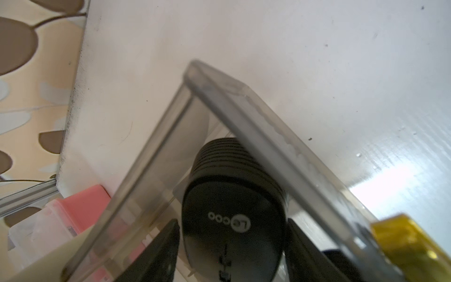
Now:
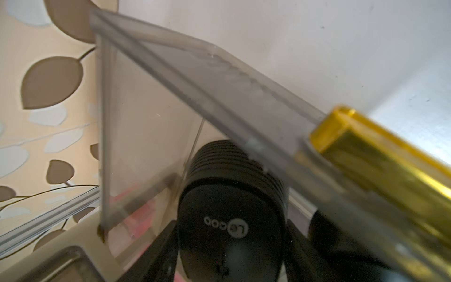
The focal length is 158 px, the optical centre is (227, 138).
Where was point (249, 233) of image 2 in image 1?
moved
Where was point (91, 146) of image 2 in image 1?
[40, 134]
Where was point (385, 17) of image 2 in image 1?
[386, 46]
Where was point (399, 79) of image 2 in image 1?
[392, 109]
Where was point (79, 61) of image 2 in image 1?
[34, 29]
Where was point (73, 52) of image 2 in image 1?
[28, 17]
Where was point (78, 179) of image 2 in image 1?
[16, 173]
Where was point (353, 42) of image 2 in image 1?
[353, 65]
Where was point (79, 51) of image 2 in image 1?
[35, 17]
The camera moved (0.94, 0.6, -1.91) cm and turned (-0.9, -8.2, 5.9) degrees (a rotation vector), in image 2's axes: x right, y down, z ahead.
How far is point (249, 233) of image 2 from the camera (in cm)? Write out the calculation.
Same point in image 1: it moved, so can't triangulate
Depth ≈ 7.8 cm
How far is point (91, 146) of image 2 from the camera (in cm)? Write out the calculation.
Same point in image 1: (40, 134)
Lens distortion: small
Without the rotation = (40, 134) rotated by (0.9, 8.2, -5.9) degrees = (87, 148)
Shift in x = 87 − 91 = -4 px, too small to triangulate
Depth ≈ 39.5 cm
